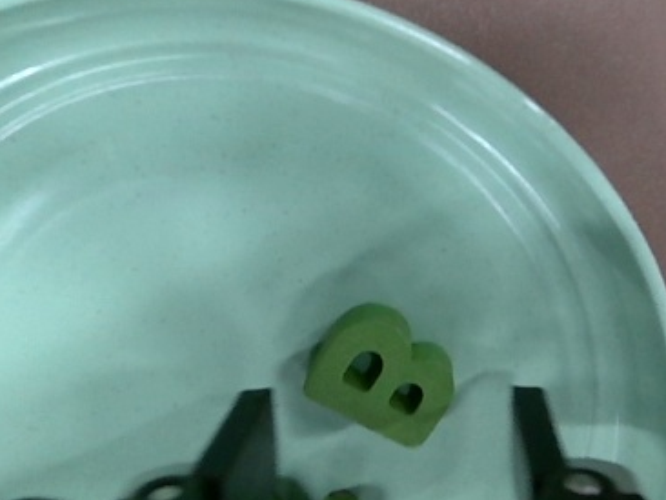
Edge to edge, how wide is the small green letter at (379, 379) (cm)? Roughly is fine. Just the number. 3
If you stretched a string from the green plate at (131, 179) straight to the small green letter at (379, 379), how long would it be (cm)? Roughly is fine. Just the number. 7
